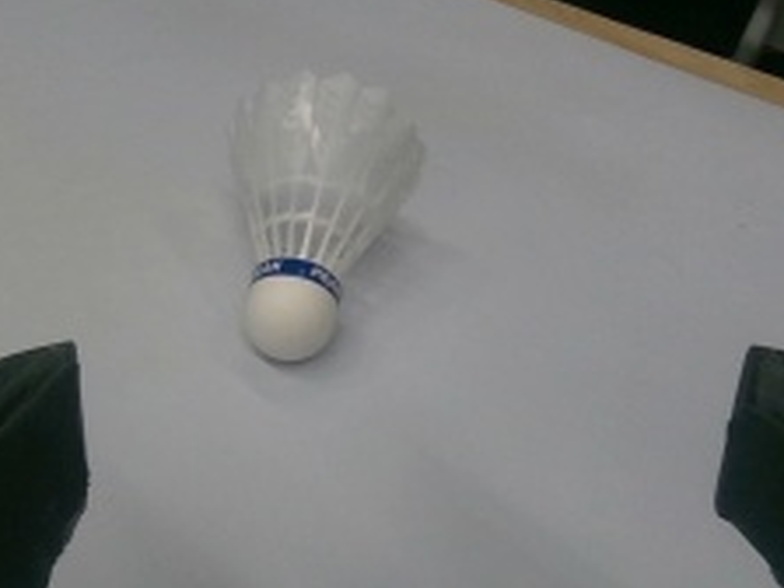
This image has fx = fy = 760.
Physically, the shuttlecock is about 0.07 m in length.
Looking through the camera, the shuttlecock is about 0.22 m away.
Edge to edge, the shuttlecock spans 0.05 m.
